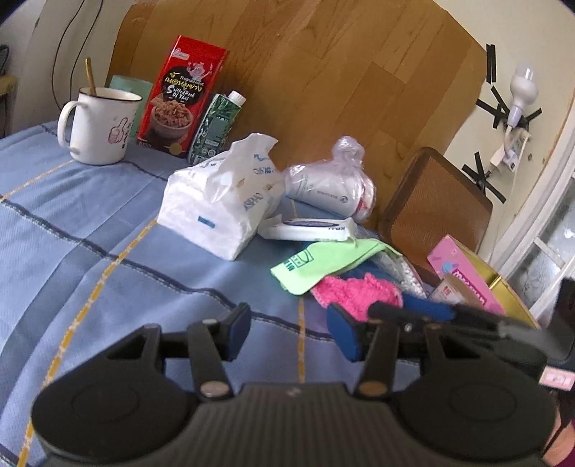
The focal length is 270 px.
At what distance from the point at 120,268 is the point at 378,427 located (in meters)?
0.186

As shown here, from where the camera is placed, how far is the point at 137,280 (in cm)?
16.3

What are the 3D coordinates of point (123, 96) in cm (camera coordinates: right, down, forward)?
(-22.8, -20.1, 26.1)

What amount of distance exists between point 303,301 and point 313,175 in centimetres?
26.8

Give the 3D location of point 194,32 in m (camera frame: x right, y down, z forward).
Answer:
(-0.184, -0.401, 0.353)

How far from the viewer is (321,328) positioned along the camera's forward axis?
21.9cm

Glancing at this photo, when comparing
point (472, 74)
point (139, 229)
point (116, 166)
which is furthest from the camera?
point (472, 74)

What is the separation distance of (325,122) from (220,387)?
521 millimetres

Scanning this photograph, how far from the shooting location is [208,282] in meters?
0.198

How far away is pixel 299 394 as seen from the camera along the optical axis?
0.189ft

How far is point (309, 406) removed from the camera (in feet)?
0.174

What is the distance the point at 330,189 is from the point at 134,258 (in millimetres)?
351

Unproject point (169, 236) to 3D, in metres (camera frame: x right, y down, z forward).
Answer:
(-0.110, -0.008, 0.220)

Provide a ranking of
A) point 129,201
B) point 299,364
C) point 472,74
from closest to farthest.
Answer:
point 299,364
point 129,201
point 472,74

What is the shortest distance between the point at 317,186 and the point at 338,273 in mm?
236

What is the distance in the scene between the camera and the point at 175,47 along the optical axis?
279 mm

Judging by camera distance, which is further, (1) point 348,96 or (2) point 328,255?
(1) point 348,96

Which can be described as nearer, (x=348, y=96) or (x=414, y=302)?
(x=414, y=302)

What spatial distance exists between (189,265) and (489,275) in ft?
2.447

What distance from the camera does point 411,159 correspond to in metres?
0.516

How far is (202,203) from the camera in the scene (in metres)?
0.212

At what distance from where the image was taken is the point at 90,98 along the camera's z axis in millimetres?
197

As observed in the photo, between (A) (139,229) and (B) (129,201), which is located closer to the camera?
(A) (139,229)
